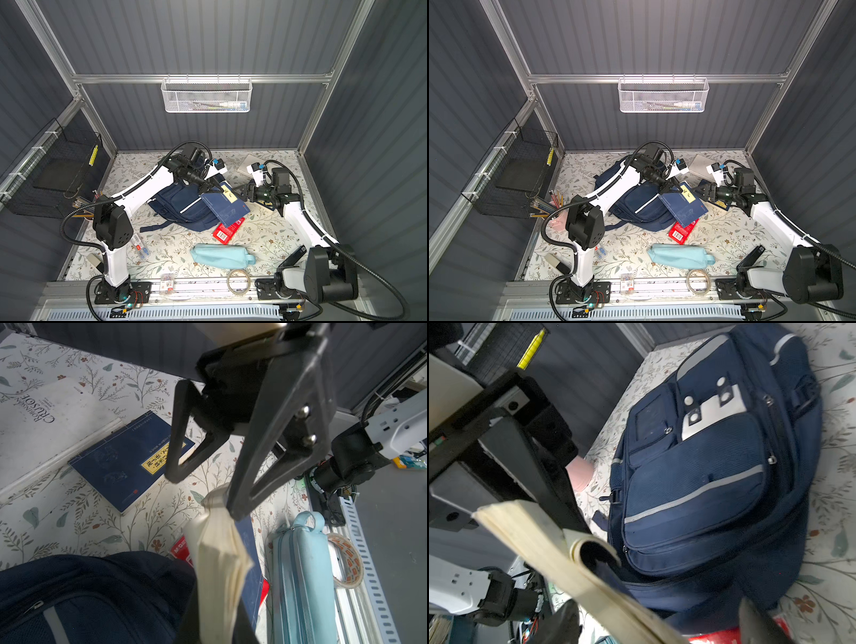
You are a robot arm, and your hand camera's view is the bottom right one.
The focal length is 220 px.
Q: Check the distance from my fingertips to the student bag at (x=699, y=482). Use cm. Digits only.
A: 22.4
